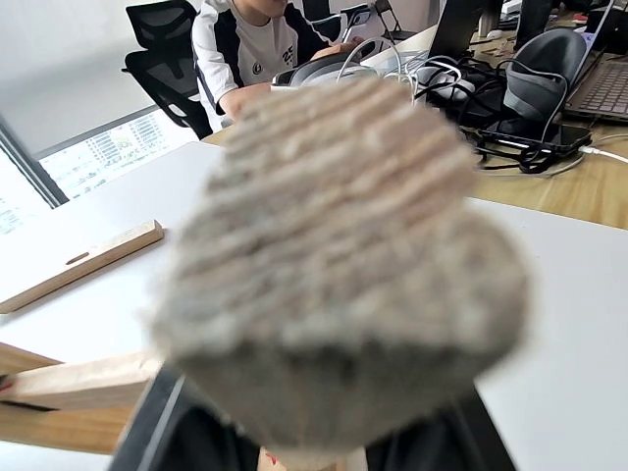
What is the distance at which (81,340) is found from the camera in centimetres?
32.8

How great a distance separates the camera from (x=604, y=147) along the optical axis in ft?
1.318

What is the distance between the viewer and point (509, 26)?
1007 mm

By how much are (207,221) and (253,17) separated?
1130mm

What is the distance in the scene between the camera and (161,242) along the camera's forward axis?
0.440m

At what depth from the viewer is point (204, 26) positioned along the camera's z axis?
2.846 ft

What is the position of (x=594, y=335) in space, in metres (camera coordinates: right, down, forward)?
(0.210, 0.062, 0.222)

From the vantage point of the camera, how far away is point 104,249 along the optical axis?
41.6 centimetres

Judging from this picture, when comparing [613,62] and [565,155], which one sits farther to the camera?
[613,62]

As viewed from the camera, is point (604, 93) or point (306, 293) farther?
point (604, 93)

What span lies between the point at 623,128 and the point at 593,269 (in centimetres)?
33.5

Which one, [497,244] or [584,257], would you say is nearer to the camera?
[497,244]

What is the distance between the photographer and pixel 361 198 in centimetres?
5.4

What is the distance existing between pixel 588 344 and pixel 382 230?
0.262 meters

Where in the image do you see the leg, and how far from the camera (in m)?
[334, 245], 0.052 m

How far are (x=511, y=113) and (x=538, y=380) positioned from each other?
0.474 meters

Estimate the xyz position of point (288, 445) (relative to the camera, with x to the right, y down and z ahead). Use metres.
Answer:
(-0.005, 0.040, 0.062)

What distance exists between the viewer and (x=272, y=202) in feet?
0.184
